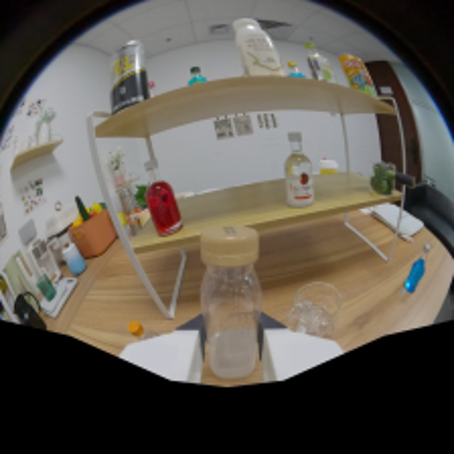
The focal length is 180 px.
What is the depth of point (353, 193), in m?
0.232
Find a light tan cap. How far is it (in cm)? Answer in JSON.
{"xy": [230, 244], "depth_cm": 8.7}
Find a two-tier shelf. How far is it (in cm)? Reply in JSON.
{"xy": [254, 203], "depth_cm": 26.7}
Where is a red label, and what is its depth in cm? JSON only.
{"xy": [298, 175], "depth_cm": 19.9}
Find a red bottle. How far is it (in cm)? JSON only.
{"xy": [163, 207], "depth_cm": 20.9}
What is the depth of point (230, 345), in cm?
9.5
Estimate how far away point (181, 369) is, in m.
0.054
